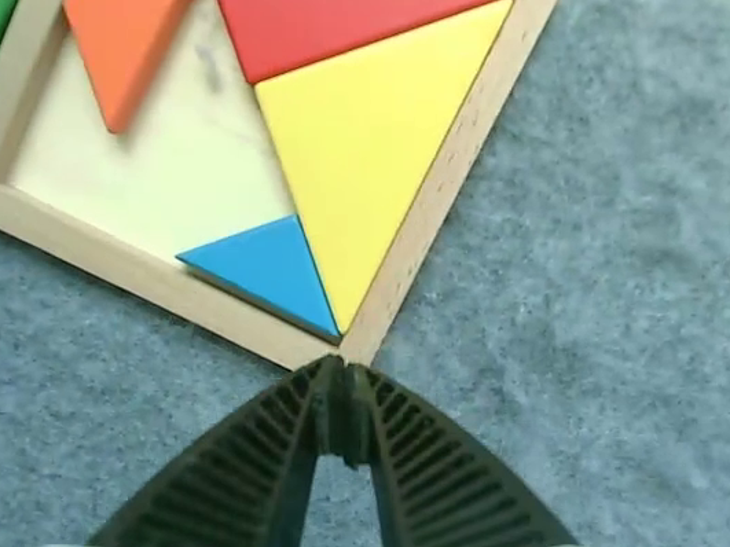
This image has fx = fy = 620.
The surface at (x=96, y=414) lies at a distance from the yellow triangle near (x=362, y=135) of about 10.5 cm.
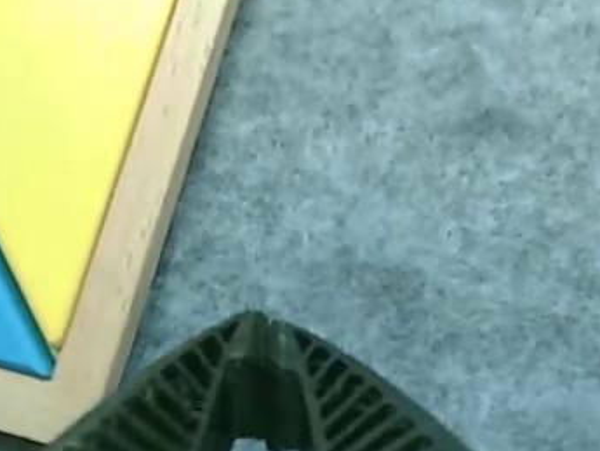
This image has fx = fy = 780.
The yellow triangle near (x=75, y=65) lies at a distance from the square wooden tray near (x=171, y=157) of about 2.4 cm.
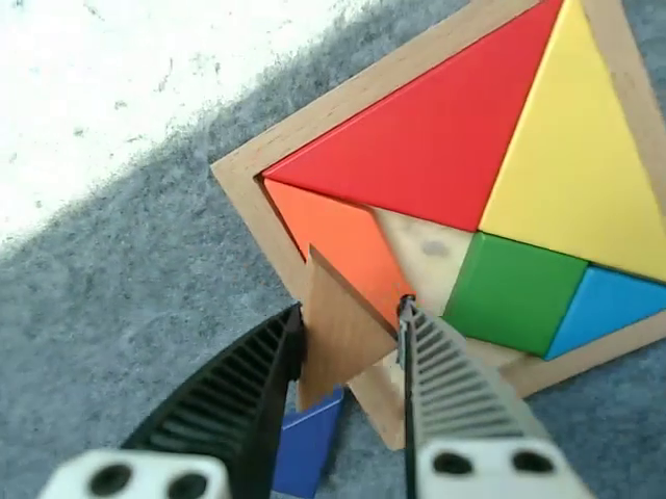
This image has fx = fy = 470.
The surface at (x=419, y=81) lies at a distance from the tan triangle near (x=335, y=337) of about 7.3 cm.
